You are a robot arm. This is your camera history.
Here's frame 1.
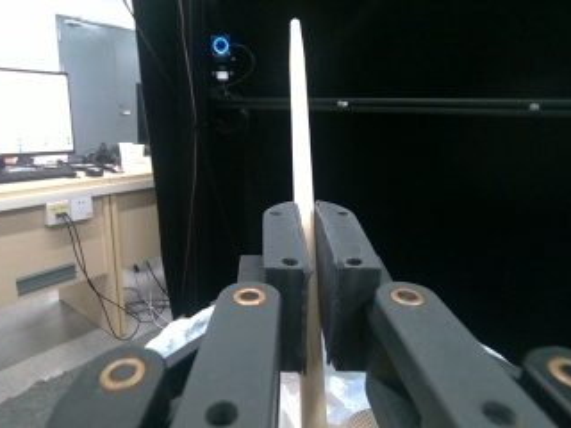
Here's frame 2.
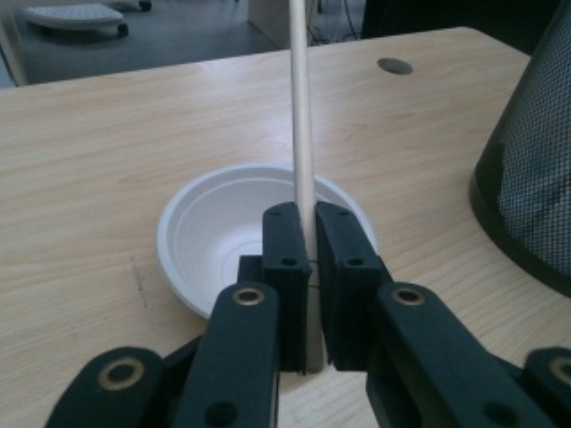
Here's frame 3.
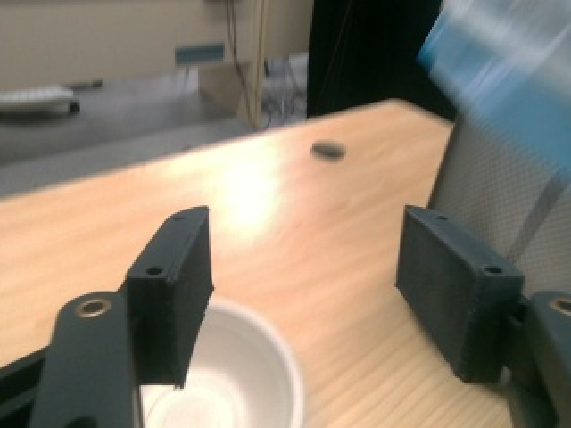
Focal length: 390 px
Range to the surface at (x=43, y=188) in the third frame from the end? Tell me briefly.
141 cm.
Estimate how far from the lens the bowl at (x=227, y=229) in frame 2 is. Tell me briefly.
I'd estimate 29 cm.
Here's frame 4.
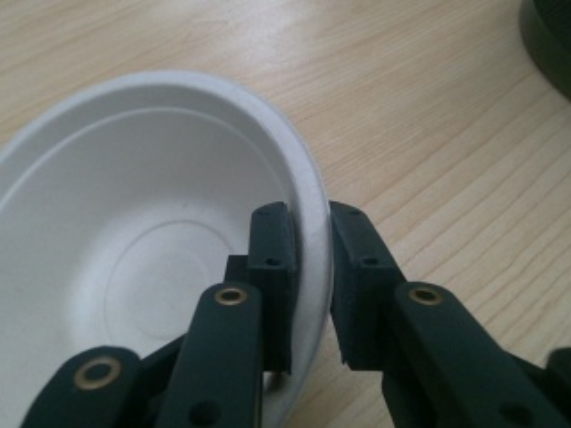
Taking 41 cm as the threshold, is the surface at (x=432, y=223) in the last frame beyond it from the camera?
No.
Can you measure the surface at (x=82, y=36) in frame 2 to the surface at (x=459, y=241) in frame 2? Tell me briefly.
Close to 201 cm.
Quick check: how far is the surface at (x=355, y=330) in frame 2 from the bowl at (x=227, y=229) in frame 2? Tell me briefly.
About 21 cm.
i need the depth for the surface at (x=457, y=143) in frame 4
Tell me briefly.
That's 20 cm.
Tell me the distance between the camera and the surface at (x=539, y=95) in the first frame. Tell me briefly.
Maybe 92 cm.
